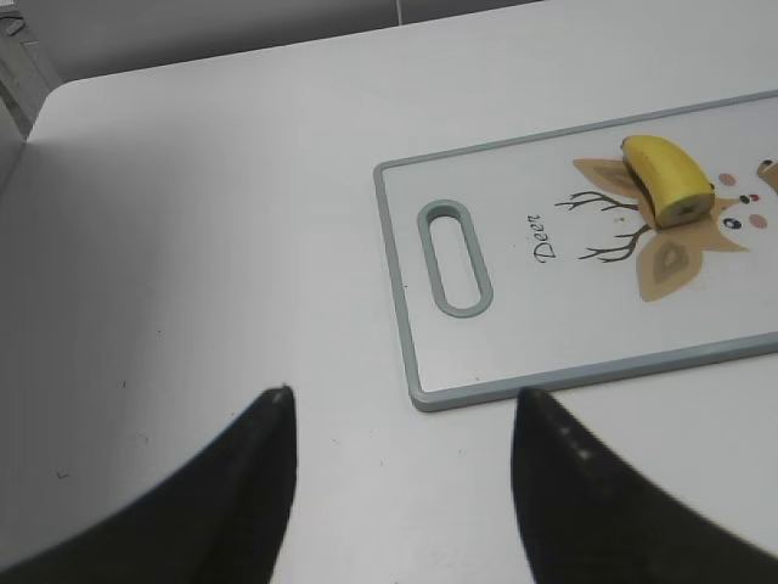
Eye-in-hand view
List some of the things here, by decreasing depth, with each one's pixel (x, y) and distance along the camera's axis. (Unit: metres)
- yellow toy banana: [680, 192]; 0.393 m
- white cutting board: [586, 292]; 0.385 m

